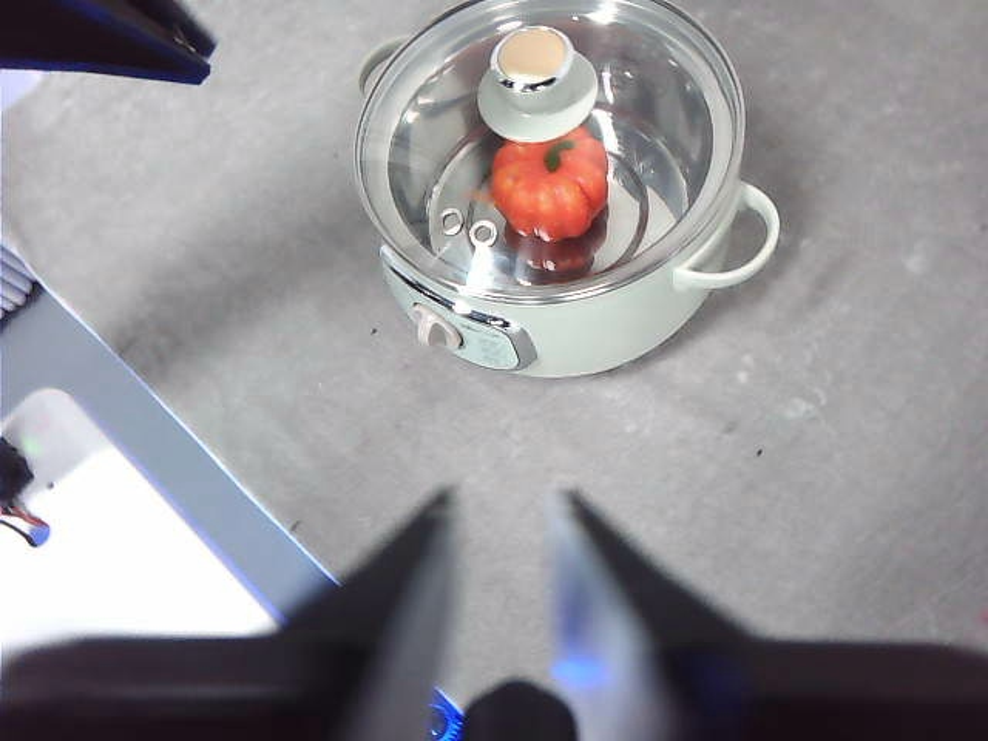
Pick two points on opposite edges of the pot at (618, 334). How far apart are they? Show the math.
Physical size ~ 22.5 cm
Edges: (378, 232), (744, 124)
Size in the image = sqrt((744 - 378)**2 + (232 - 124)**2) = 382 px
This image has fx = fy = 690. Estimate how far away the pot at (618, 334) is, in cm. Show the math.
Distance = focal length * physical size / size in the image = 690 * 22.5 / 382 = 40.6 cm
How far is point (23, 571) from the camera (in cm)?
50.9
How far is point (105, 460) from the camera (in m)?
0.535
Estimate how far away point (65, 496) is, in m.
0.528
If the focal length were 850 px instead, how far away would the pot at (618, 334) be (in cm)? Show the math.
Distance = focal length * physical size / size in the image = 850 * 22.5 / 382 = 50.1 cm
